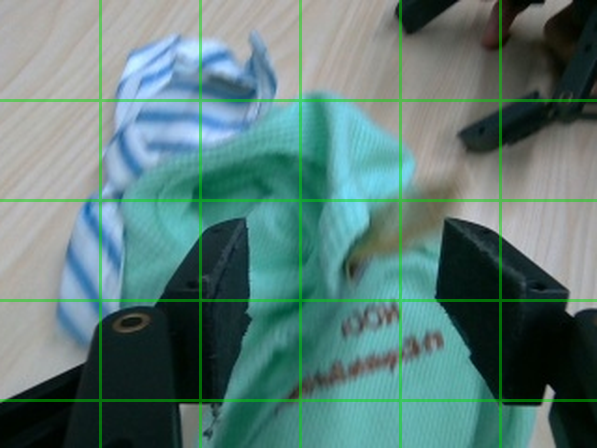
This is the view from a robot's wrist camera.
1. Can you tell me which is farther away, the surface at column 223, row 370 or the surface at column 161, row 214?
surface at column 161, row 214
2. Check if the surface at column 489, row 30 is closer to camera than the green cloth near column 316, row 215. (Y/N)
N
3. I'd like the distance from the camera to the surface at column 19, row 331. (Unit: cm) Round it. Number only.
15
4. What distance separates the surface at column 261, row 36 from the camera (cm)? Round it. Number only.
23
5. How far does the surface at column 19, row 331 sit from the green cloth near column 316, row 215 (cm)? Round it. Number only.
12
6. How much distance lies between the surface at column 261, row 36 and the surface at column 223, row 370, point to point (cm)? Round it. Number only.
21
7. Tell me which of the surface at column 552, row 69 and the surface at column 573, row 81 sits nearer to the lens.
surface at column 573, row 81
